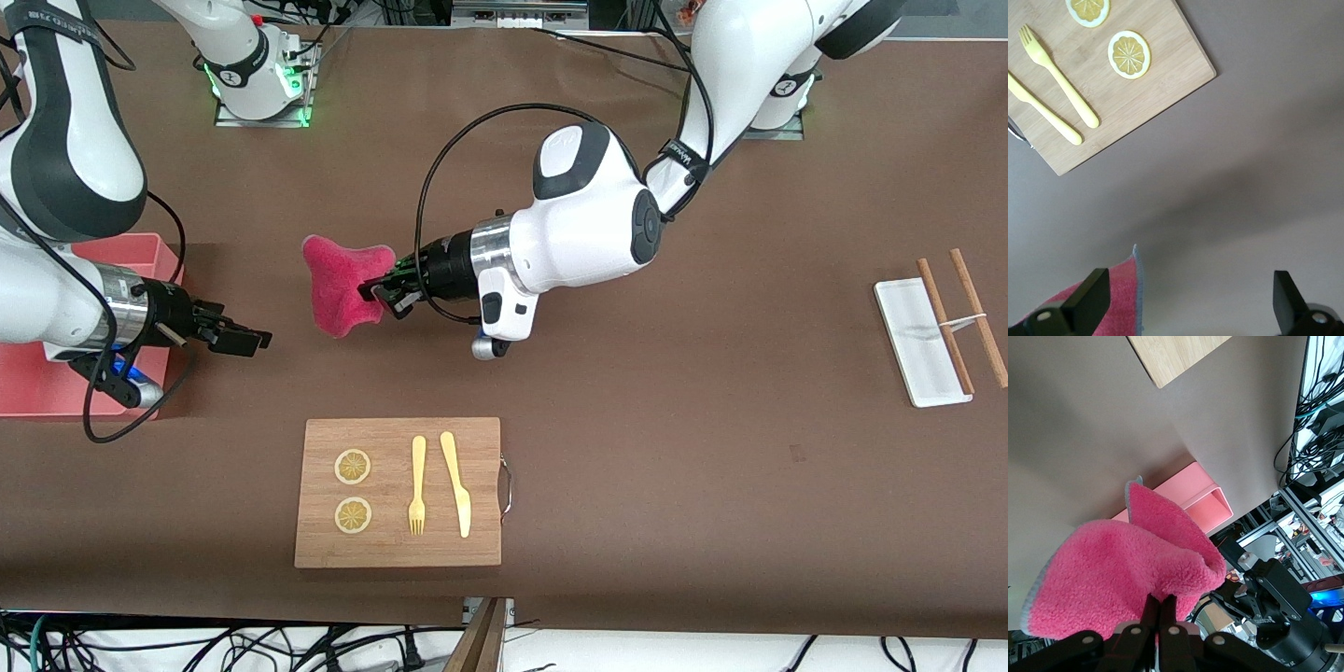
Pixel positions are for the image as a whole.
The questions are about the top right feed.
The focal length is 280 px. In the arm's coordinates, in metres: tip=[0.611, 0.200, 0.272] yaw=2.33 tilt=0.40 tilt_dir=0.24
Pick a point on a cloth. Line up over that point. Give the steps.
Cloth: at (1120, 299)
Spot straight below the gripper: (1241, 132)
Gap right in the image ≈ -0.068 m
Gap up in the image ≈ -0.061 m
Image right, in the arm's axes = (cos(yaw), sin(yaw)) = (cos(2.33), sin(2.33)) = (-0.688, 0.725)
Image up, in the arm's axes = (-sin(yaw), cos(yaw)) = (-0.725, -0.688)
Move = gap right × image right + gap up × image up = -0.068 × (-0.688, 0.725) + (-0.061) × (-0.725, -0.688) = (0.091, -0.007) m
Target = tip + move = (0.611, 0.200) + (0.091, -0.007) = (0.702, 0.193) m
Length of the move = √(0.091² + (-0.007)²) = 0.091 m
Lined up already (within 0.02 m)? 0.091 ≥ 0.02, so no
